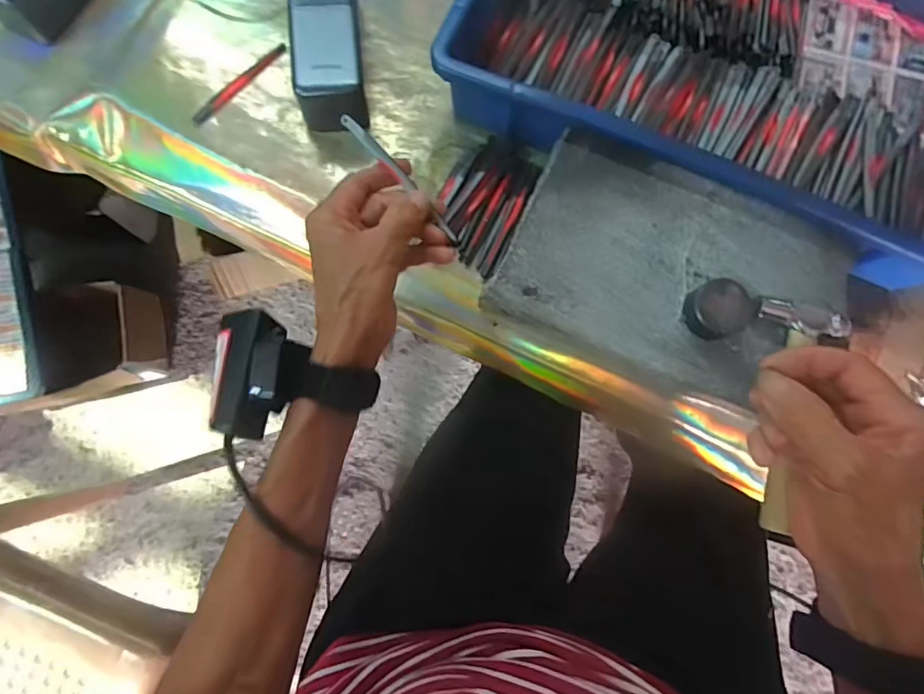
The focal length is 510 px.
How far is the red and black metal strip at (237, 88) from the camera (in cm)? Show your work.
Edges: (193, 123), (284, 43)
Actual span ≈ 10.2 cm
Span in pixels = √((284 - 193)² + (123 - 43)²) = 121 px
Distance from the camera = focal length × actual span / span in pixels = 510 × 10.2 / 121 = 43.0 cm
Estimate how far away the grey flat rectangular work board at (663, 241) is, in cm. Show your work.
Edges: (537, 184), (844, 310)
Actual span ≈ 23.4 cm
Span in pixels = √((844 - 537)² + (310 - 184)²) = 332 px
Distance from the camera = focal length × actual span / span in pixels = 510 × 23.4 / 332 = 35.9 cm
